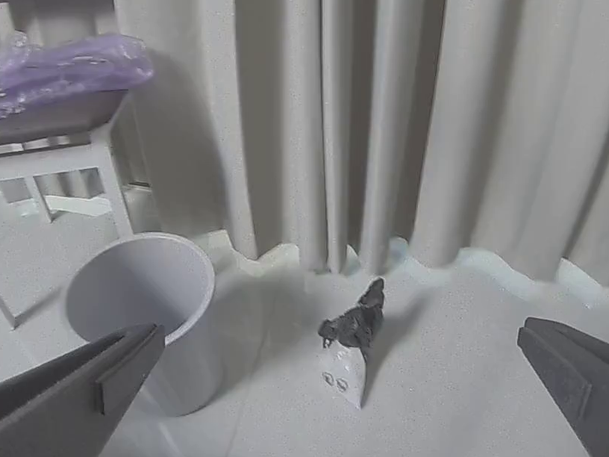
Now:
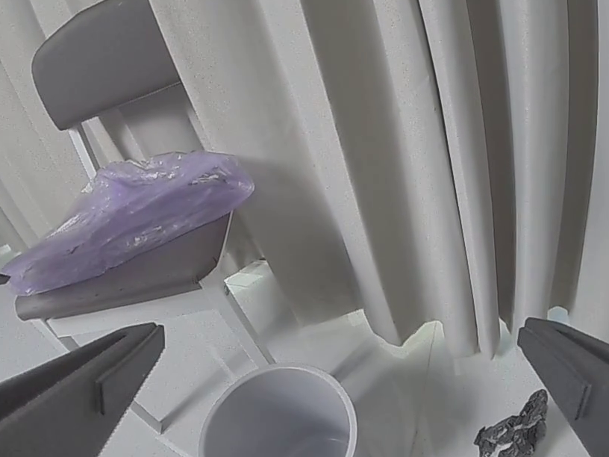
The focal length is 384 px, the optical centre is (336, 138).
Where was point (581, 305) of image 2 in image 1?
[418, 234]
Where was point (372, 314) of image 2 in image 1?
[234, 223]
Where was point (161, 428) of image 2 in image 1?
[16, 323]
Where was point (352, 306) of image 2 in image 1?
[216, 222]
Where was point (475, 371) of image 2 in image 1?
[323, 285]
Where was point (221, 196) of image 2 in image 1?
[123, 74]
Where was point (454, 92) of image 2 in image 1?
[332, 6]
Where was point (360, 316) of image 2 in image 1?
[222, 235]
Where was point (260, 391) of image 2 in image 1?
[125, 257]
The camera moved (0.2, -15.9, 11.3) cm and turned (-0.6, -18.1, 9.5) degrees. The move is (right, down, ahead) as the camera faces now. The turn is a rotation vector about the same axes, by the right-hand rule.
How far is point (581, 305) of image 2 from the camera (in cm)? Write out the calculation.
Match in image 1: (418, 234)
Lens distortion: too large to triangulate
Depth ≈ 59.2 cm
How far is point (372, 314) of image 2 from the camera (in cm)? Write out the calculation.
Match in image 1: (234, 223)
Lens distortion: too large to triangulate
Depth ≈ 71.6 cm
